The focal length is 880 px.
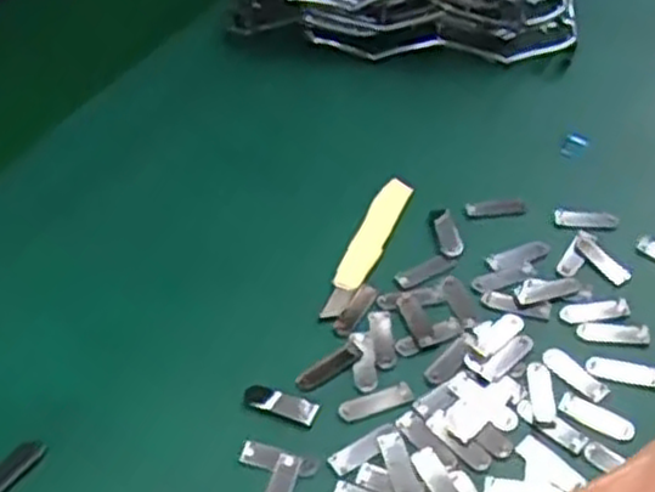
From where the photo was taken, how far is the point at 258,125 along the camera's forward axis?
444mm

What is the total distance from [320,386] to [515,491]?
8.1cm

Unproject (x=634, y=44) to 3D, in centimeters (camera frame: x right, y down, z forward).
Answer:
(16.7, -10.9, 47.0)

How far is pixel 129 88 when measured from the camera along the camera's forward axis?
0.463 metres

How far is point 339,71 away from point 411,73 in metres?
0.038

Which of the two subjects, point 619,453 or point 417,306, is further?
point 417,306

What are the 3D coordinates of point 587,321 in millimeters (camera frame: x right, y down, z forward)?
(104, 30, 349)

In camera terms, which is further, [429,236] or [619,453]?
[429,236]

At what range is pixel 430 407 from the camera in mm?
325

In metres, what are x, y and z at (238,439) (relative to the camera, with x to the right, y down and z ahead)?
(-0.032, 0.070, 0.322)

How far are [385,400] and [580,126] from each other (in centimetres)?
18.7

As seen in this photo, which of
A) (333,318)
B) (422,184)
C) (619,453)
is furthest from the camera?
(422,184)

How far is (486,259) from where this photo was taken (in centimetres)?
37.5

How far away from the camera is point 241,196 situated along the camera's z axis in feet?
1.349

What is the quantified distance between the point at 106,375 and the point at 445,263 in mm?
145

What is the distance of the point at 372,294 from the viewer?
1.189ft

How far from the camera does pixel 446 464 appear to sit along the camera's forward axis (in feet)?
1.013

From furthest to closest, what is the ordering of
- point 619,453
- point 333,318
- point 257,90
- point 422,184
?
point 257,90 > point 422,184 > point 333,318 > point 619,453

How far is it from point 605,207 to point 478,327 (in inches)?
3.63

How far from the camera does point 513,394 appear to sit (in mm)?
327

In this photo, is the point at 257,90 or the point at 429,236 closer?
the point at 429,236

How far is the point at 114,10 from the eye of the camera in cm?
91.0

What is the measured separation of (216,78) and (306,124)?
0.189 feet
